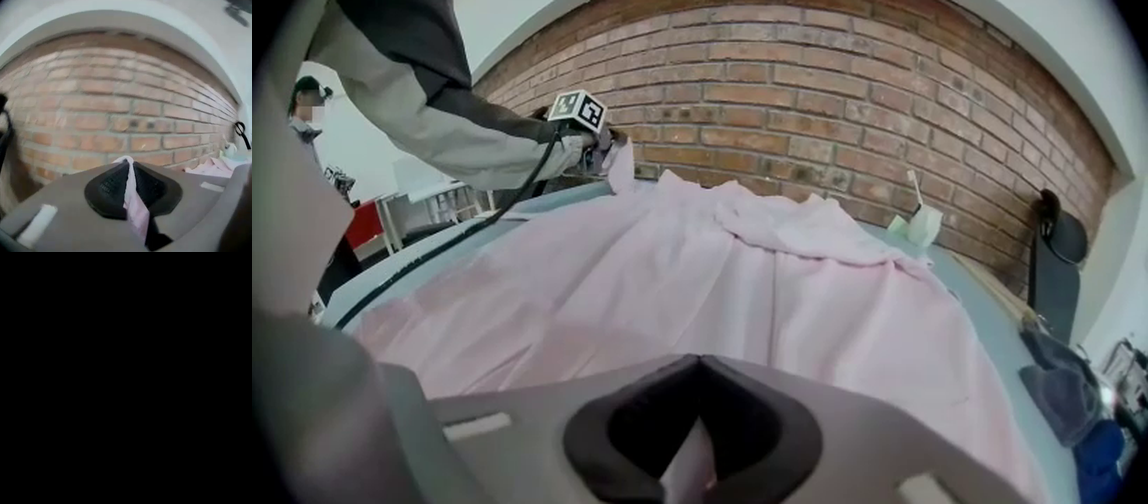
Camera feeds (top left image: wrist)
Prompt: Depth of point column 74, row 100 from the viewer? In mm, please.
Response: 227 mm

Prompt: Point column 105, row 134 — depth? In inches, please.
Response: 9.2 in

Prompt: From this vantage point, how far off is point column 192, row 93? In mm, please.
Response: 306 mm

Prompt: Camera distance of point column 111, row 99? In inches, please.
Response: 9.6 in

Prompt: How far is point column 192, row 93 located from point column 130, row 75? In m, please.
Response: 0.328 m

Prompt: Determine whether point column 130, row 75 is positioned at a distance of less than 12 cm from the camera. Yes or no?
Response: no

